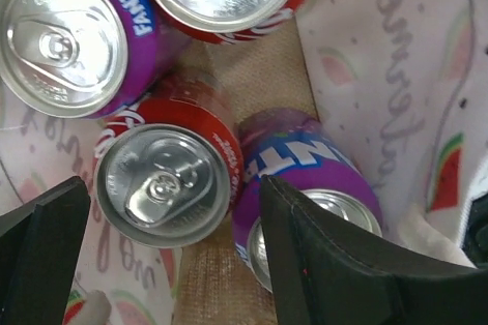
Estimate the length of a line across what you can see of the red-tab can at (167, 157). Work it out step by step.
Physical size ≈ 5.9 cm
Edge pixels: (130, 107), (218, 225)
Size in pixels = √((218 - 130)² + (225 - 107)²) = 147 px
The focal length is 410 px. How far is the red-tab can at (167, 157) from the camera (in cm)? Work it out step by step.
Depth = focal length × physical size / size in pixels = 410 × 5.9 / 147 = 16.5 cm
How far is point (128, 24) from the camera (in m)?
0.14
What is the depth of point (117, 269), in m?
0.19
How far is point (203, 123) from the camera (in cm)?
16.0
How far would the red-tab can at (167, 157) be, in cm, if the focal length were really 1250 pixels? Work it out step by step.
Depth = focal length × physical size / size in pixels = 1250 × 5.9 / 147 = 50.2 cm
